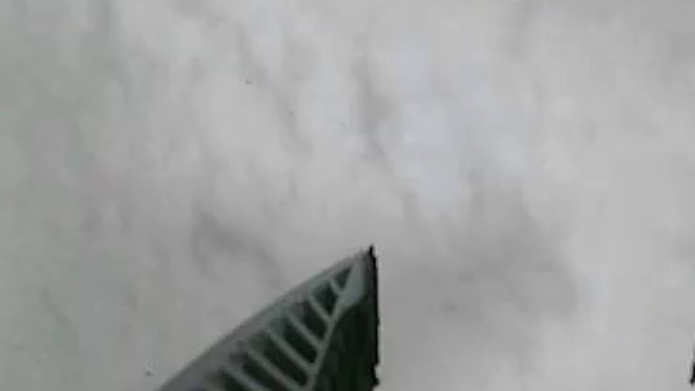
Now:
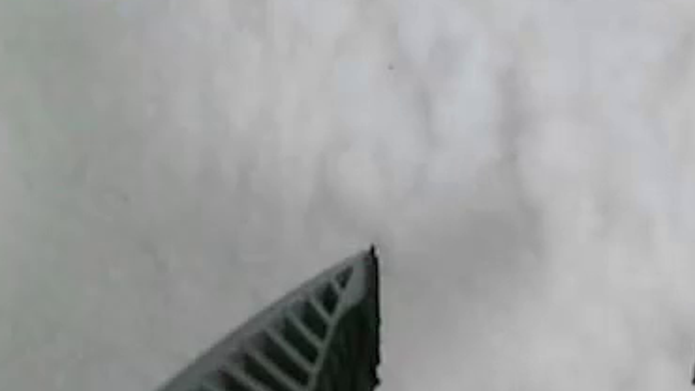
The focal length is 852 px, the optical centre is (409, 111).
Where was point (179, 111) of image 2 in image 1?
[54, 164]
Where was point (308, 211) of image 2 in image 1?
[195, 237]
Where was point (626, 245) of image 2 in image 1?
[501, 211]
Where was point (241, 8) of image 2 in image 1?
[94, 51]
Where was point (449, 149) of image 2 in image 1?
[319, 151]
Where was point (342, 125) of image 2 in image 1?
[213, 147]
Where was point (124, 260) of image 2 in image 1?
[29, 319]
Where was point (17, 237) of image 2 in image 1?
out of view
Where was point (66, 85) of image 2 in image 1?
out of view
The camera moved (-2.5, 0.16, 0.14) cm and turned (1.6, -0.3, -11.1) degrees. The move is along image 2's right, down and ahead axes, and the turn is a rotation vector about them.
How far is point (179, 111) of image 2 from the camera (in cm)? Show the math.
Same point in image 1: (54, 164)
Lens distortion: small
With the camera's turn undone = (54, 164) rotated by (-1.6, 0.3, 11.1) degrees = (53, 119)
Disparity in x = 53 − 179 = -126 px
Pixels from centre = 53 − 409 = -356 px
Depth = (focal length × move right − pixels from centre × move ahead) / disparity = (852 × (-2.5) − (-356) × 0.14) / (-126) = (-2130 − (-49.84)) / (-126) = -2080.16 / (-126) = 16.5 cm
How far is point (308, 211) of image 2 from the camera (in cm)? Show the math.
Same point in image 1: (195, 237)
Lens distortion: small
With the camera's turn undone = (195, 237) rotated by (-1.6, 0.3, 11.1) degrees = (176, 218)
Disparity in x = 176 − 308 = -132 px
Pixels from centre = 176 − 409 = -233 px
Depth = (focal length × move right − pixels from centre × move ahead) / disparity = (852 × (-2.5) − (-233) × 0.14) / (-132) = (-2130 − (-32.62)) / (-132) = -2097.38 / (-132) = 15.9 cm
